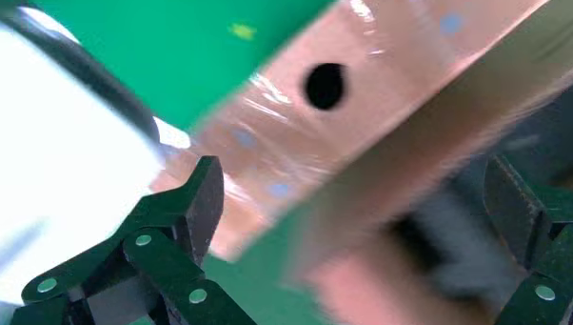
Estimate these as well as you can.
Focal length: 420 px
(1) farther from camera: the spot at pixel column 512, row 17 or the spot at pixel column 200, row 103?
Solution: The spot at pixel column 200, row 103.
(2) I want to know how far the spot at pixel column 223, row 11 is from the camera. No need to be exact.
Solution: 41 centimeters.
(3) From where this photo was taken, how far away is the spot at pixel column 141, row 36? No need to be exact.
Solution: 44 centimeters.
